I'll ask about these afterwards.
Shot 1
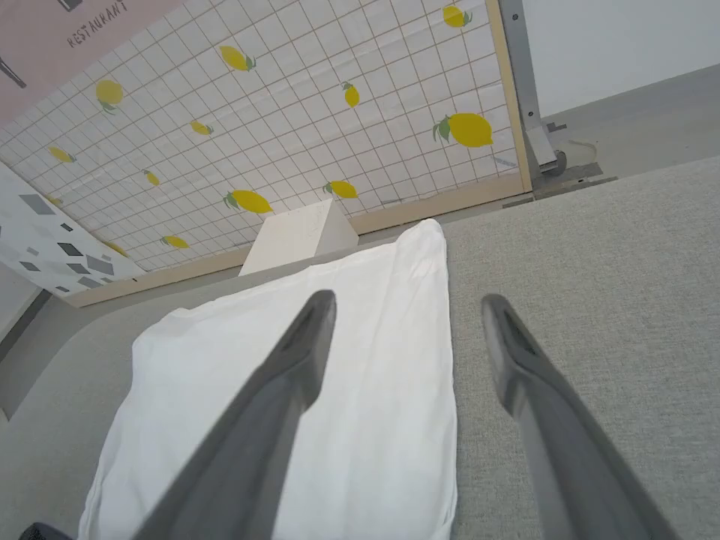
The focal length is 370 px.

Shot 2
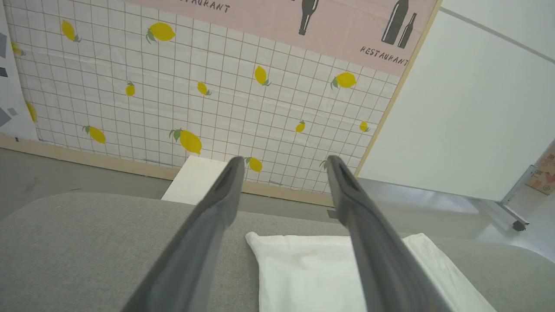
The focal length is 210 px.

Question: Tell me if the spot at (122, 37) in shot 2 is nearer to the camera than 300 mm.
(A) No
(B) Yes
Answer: A

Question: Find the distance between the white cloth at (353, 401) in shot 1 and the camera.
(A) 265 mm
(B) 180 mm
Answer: A

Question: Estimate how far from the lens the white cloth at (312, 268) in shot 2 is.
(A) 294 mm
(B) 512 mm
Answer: A

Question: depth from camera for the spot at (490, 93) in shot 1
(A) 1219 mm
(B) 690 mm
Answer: B

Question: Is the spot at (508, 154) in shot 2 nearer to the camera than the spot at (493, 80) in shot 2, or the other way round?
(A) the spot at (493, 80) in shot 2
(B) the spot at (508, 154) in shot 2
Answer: A

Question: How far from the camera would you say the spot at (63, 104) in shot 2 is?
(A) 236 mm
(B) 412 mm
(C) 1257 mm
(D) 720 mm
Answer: D

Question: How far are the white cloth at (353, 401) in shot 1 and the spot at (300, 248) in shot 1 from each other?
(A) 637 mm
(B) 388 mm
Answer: A

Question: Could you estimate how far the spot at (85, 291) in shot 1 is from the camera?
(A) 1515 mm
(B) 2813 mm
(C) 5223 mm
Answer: A

